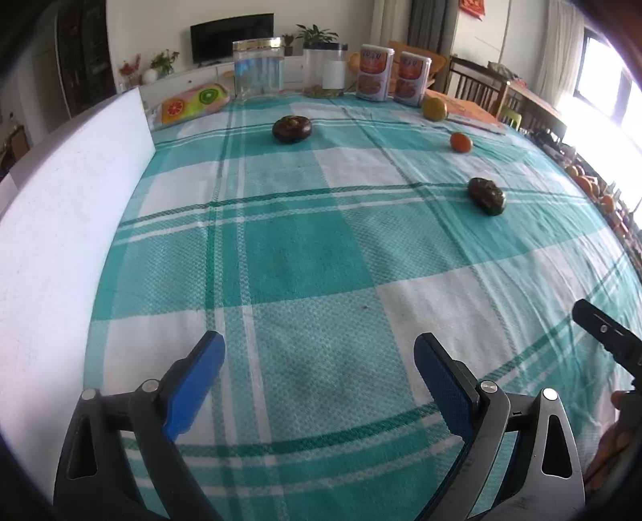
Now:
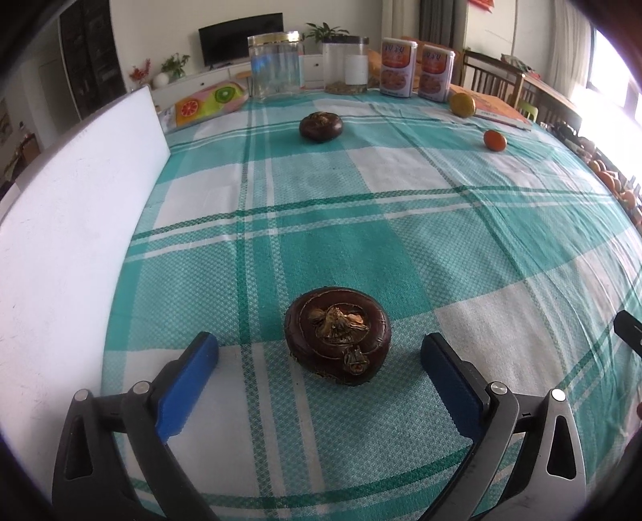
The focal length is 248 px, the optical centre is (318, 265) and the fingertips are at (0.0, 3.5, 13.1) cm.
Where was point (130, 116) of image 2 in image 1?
[122, 115]
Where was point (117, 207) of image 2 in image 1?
[108, 196]
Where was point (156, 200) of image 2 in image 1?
[141, 191]
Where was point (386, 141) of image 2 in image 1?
[351, 142]
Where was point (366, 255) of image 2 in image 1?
[318, 239]
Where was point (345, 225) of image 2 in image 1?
[302, 215]
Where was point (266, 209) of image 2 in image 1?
[236, 201]
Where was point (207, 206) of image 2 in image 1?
[185, 197]
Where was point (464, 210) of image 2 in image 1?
[415, 203]
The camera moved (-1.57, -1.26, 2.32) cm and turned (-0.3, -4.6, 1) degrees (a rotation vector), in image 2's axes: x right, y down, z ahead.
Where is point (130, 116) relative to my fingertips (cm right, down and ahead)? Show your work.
In image 1: (122, 115)
Lens distortion: too large to triangulate
Estimated depth ≈ 14.7 cm
Right of the camera ≈ -17.3 cm
Down from the camera ≈ -13.8 cm
Offset = (right, down, depth) − fingertips = (-17.3, -13.8, 14.7) − (0.0, 3.5, 13.1) = (-17.3, -17.3, 1.6) cm
Between the fingers? no
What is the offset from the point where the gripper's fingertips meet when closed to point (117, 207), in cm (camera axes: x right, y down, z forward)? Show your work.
In image 1: (108, 196)
Lens distortion: too large to triangulate
Estimated depth ≈ 14.3 cm
Right of the camera ≈ -15.7 cm
Down from the camera ≈ -4.6 cm
Offset = (right, down, depth) − fingertips = (-15.7, -4.6, 14.3) − (0.0, 3.5, 13.1) = (-15.7, -8.1, 1.2) cm
Between the fingers? no
